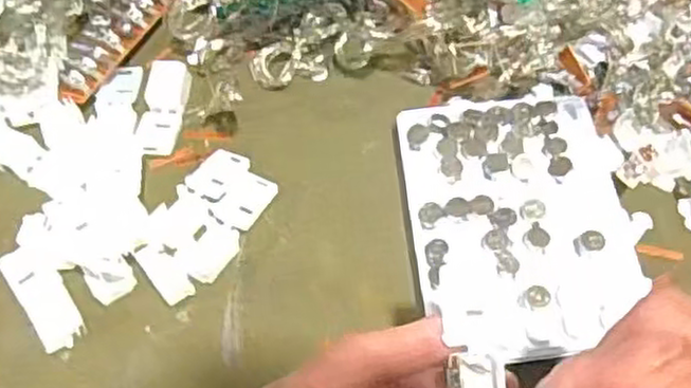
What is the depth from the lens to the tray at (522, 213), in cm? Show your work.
Opposite edges: (525, 95), (525, 362)
Real size across the line of sight: about 12.3 cm
Size in the image = 362 - 95 = 267 px
Focal length: about 760 px
Distance from the camera = focal length * real size / size in the image = 760 * 12.3 / 267 = 35.0 cm
